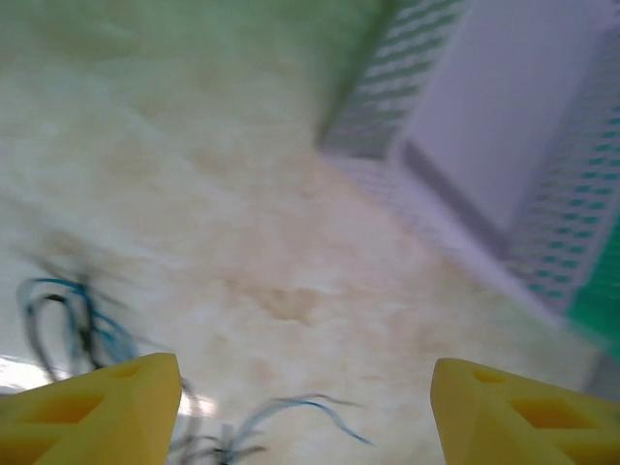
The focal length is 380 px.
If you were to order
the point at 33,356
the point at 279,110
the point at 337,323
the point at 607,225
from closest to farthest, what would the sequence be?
the point at 33,356 → the point at 279,110 → the point at 337,323 → the point at 607,225

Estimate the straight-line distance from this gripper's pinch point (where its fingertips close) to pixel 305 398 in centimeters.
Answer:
21.7

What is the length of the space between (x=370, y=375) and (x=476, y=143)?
8.69 inches

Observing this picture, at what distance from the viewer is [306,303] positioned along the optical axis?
0.895ft

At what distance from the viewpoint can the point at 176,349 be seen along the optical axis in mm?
229

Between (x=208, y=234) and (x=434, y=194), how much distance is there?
0.628 ft

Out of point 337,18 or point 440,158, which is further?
point 440,158

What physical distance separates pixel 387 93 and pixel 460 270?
8.53 inches

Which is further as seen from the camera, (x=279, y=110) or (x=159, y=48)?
(x=279, y=110)

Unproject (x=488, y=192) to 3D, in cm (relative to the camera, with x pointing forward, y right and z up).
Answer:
(35.5, 17.3, 4.1)

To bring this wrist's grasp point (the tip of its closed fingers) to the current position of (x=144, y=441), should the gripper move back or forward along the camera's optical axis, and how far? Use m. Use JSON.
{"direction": "back", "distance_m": 0.018}

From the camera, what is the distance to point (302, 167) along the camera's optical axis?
24.8 cm

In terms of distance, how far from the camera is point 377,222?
0.960 ft

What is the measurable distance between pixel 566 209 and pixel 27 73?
0.411 metres

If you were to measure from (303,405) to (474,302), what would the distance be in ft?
0.676

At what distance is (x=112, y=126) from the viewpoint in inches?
7.36

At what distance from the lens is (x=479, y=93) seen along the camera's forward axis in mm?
319

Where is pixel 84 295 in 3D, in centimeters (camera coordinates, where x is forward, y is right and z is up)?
(19.6, -11.3, -3.1)

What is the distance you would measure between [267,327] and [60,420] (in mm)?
192

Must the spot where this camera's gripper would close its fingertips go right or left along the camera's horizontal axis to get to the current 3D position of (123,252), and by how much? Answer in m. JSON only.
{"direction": "left", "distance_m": 0.097}

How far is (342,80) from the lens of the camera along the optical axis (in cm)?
25.0

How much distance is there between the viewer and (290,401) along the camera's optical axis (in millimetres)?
284

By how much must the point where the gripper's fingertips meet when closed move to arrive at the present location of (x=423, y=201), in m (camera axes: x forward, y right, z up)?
(0.101, 0.061, 0.051)

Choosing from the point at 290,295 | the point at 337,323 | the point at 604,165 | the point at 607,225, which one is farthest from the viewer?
the point at 604,165

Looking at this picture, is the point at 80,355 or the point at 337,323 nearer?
the point at 80,355

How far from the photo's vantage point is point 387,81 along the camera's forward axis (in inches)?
8.36

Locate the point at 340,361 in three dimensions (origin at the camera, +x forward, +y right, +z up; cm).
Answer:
(30.3, 2.9, -10.0)
